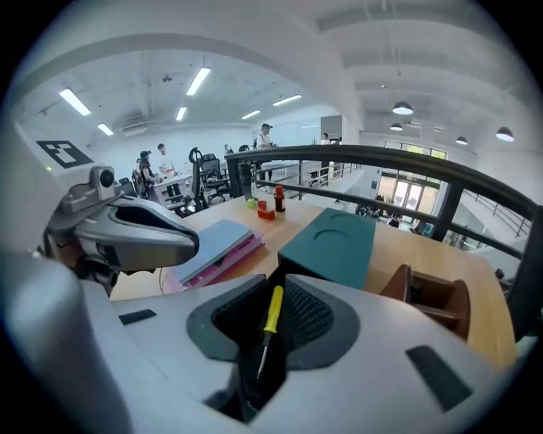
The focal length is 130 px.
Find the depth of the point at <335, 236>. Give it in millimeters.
roughly 260 millimeters
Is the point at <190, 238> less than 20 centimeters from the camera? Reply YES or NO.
YES
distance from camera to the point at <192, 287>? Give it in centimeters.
roughly 21.4 centimeters
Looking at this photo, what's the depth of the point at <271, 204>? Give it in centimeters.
roughly 62.5 centimeters
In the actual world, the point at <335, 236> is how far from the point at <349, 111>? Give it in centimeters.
roughly 488.4 centimeters
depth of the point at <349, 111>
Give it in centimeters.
roughly 309.5 centimeters
